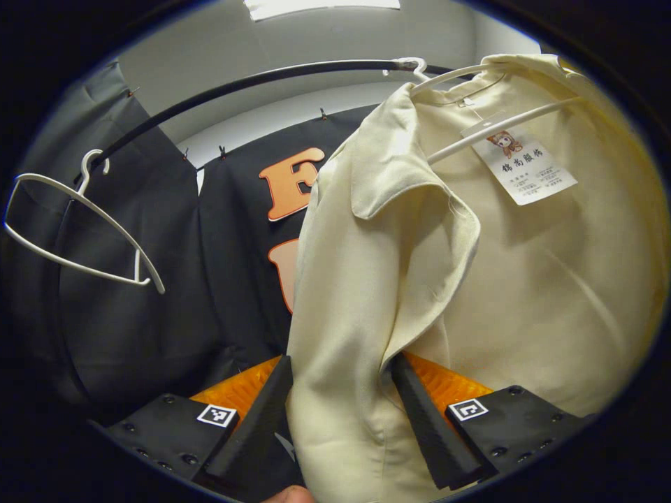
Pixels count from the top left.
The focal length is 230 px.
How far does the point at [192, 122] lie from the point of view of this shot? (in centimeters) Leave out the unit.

135.1

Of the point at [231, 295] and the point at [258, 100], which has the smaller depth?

point at [231, 295]

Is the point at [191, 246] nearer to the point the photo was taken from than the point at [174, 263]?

no

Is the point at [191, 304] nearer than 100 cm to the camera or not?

yes

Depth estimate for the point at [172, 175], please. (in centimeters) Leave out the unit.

75.5

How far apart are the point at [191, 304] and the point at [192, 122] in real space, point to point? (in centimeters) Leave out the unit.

184.2

